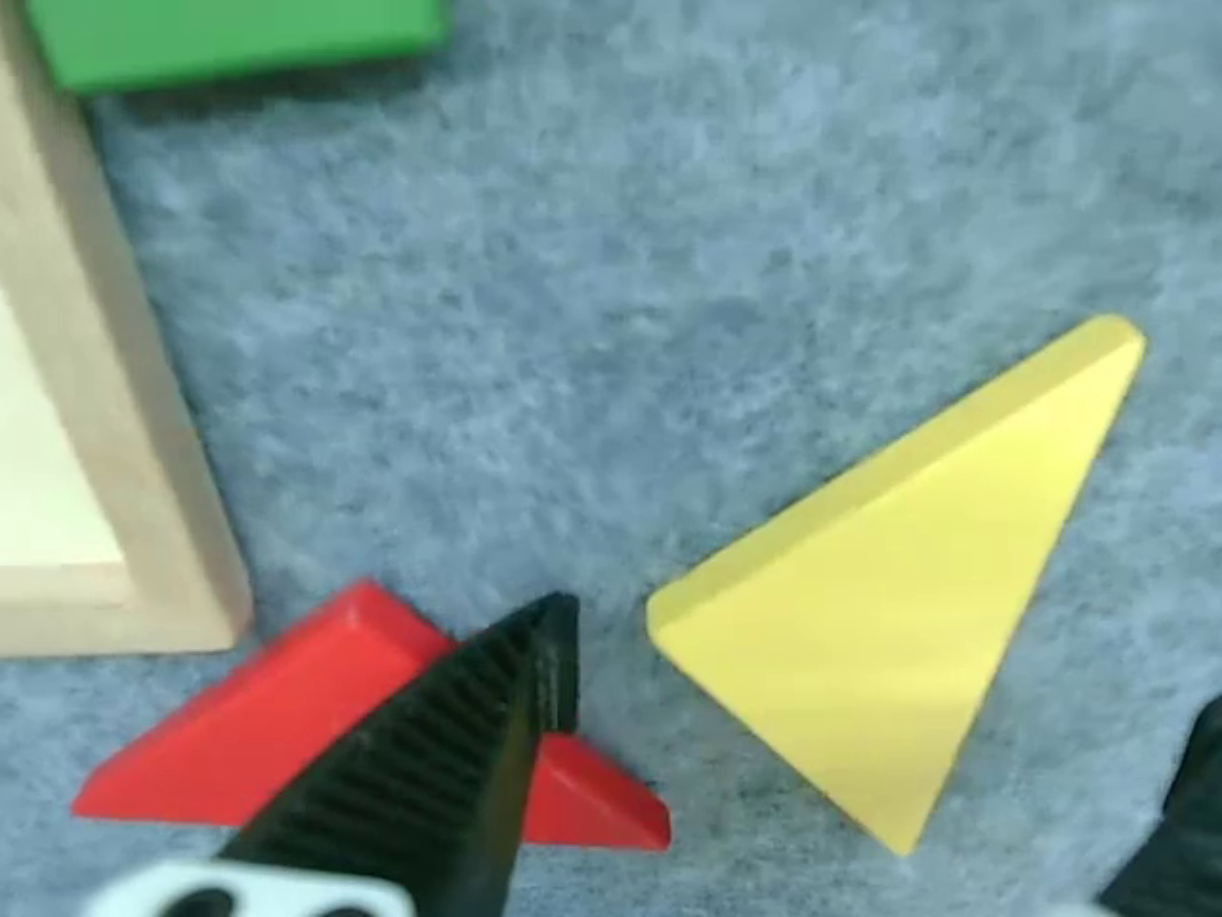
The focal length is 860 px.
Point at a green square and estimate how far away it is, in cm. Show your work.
Pixel: (230, 37)
Edge pixels: (41, 46), (434, 46)
Apparent size = 434 - 41 = 393 px
Actual size ~ 3.4 cm
Depth = focal length * actual size / apparent size = 860 * 3.4 / 393 = 7.4 cm
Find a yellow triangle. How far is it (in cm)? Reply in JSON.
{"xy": [915, 595], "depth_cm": 10.8}
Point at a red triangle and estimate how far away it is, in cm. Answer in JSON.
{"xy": [251, 746], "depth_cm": 12.2}
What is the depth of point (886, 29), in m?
0.081
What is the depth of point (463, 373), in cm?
10.0
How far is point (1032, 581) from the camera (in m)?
0.106
